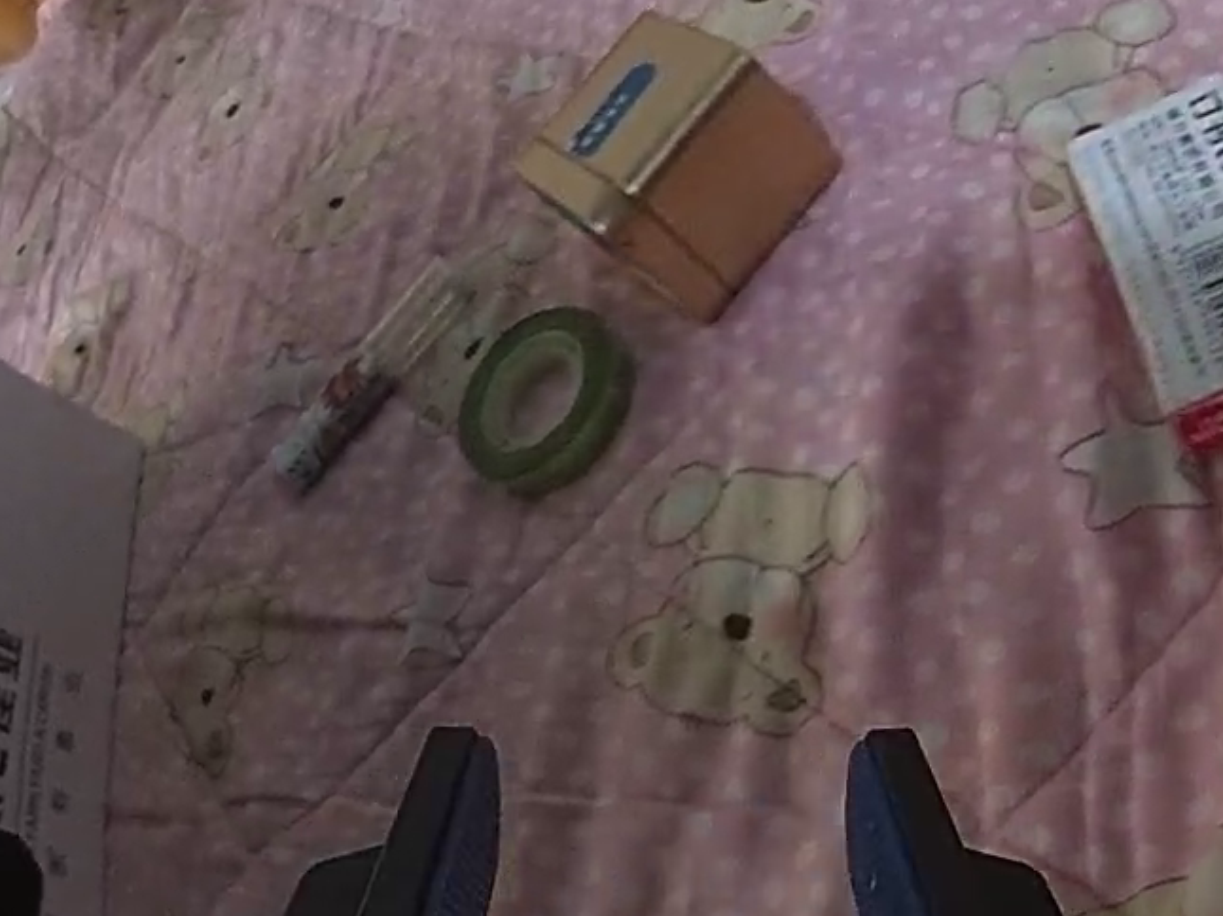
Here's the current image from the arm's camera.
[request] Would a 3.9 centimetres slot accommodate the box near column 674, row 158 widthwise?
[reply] No
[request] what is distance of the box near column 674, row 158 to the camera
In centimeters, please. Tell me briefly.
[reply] The estimated depth of the box near column 674, row 158 from the camera is 24.4 centimetres.
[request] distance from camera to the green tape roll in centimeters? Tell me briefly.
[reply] From the lens, the green tape roll is about 29.3 centimetres away.
